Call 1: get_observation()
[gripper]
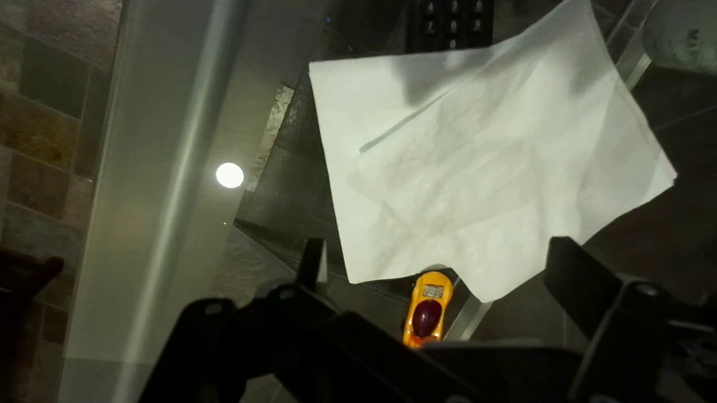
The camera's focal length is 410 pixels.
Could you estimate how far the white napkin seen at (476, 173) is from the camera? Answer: 0.277 meters.
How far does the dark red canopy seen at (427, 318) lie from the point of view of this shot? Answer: 0.319 meters.
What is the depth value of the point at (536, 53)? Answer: 0.241 meters.
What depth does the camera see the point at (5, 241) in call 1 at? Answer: 1.174 meters.
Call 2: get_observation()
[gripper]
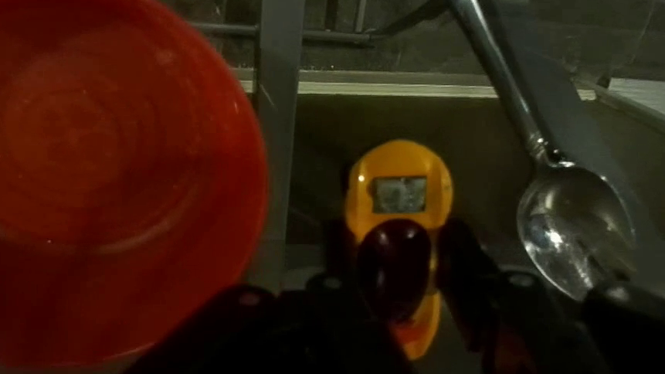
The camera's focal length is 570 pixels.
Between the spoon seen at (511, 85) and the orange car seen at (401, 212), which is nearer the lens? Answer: The orange car.
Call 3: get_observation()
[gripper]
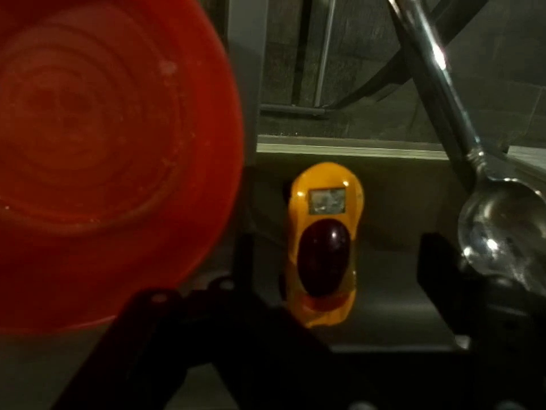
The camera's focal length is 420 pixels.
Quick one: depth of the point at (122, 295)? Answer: 0.156 meters.
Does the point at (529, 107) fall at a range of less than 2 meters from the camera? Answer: Yep.
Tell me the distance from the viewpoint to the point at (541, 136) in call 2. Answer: 0.214 meters.
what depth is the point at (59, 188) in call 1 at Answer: 1.107 meters.
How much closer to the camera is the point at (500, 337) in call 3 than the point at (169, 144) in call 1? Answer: 0.194 meters.
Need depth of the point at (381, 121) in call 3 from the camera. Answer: 0.937 meters.
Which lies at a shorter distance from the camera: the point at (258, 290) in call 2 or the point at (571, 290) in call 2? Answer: The point at (258, 290) in call 2.
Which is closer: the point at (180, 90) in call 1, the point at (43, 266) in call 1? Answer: The point at (180, 90) in call 1.
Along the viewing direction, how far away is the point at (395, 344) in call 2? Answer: 0.099 meters.
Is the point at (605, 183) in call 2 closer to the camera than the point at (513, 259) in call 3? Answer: Nope.
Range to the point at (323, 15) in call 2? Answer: 0.930 meters.
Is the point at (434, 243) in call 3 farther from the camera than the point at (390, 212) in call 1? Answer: Nope.
